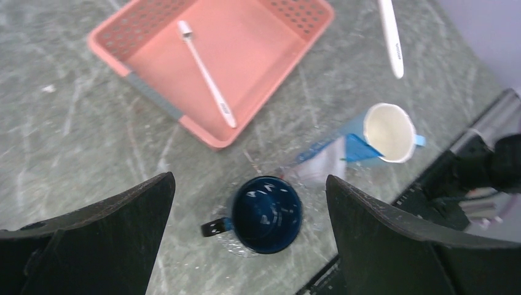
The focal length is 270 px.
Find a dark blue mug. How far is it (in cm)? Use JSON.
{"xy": [263, 218], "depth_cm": 38.4}
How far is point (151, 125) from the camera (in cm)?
38.3
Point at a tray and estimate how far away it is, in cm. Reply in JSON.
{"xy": [255, 35], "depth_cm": 46.1}
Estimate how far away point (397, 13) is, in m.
0.574
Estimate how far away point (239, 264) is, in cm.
37.3
